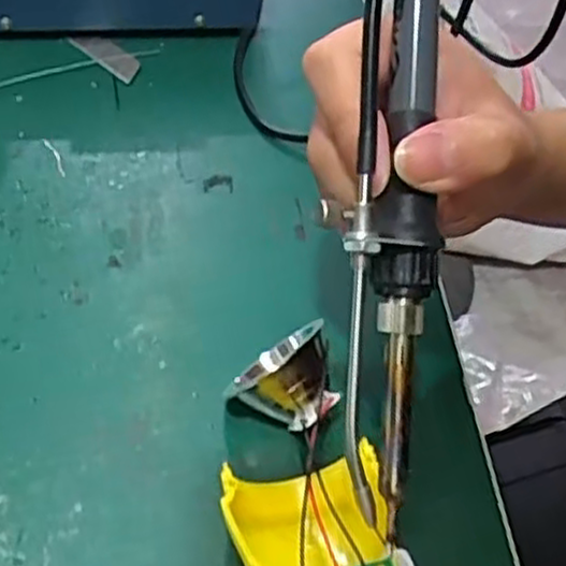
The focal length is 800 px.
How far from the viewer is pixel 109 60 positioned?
1.422 feet

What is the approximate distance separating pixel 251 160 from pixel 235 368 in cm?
12.6

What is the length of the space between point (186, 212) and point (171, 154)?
0.038 m

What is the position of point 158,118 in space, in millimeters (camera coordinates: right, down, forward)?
(-65, -85, 408)

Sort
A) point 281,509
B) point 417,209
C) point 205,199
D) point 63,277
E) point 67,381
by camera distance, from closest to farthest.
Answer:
point 417,209 < point 281,509 < point 67,381 < point 63,277 < point 205,199

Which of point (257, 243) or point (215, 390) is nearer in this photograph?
point (215, 390)

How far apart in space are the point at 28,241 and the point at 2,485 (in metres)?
0.113

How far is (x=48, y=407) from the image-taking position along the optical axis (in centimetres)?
29.5

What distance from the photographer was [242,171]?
0.388 m

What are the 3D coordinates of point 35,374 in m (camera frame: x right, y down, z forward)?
(-0.092, 0.034, 0.302)

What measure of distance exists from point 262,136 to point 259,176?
3.3 cm

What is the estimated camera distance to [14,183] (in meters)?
0.364

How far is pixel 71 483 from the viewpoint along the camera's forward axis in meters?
0.277

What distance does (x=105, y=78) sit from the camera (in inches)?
16.66

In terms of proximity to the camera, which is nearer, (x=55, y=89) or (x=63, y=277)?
(x=63, y=277)

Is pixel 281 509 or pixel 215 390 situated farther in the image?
pixel 215 390

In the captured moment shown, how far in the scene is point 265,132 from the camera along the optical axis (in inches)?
16.15

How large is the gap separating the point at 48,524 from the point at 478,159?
178 millimetres

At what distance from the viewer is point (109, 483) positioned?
279mm

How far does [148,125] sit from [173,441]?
17.9cm

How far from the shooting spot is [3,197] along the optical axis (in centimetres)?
35.9

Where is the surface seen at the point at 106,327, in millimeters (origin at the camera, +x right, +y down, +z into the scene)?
(-70, 17, 319)

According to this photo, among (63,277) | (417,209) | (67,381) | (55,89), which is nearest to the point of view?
(417,209)
